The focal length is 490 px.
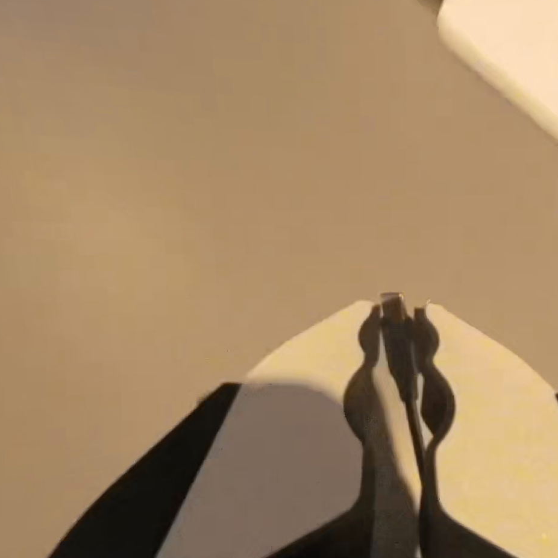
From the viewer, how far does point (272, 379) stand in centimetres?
9.6

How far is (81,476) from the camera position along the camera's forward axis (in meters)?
0.225

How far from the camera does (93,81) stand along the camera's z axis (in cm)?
31.9

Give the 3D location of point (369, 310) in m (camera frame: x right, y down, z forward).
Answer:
(0.023, 0.008, 0.114)

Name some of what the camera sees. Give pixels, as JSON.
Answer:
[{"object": "thin USB cable", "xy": [394, 326]}]

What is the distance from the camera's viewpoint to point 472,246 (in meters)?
0.253

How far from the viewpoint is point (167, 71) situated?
319 millimetres

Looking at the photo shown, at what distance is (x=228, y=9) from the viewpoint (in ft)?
1.108

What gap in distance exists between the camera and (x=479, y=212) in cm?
26.2

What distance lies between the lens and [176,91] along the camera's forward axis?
31.3cm
